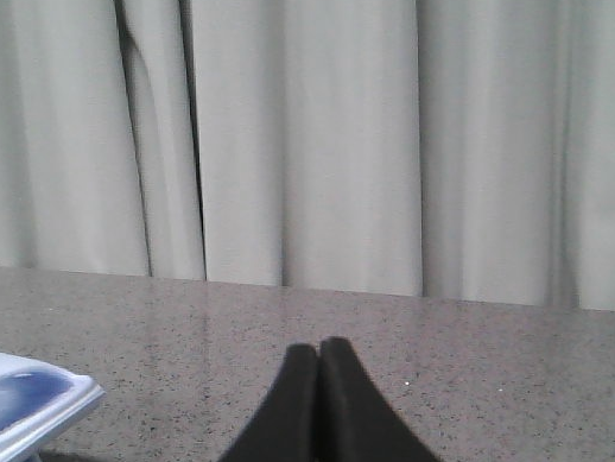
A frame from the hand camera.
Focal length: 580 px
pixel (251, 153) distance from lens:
67.2 cm
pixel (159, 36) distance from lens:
66.4 cm
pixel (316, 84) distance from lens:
66.4 cm
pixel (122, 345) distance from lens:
55.1 cm
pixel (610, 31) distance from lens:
56.9 cm
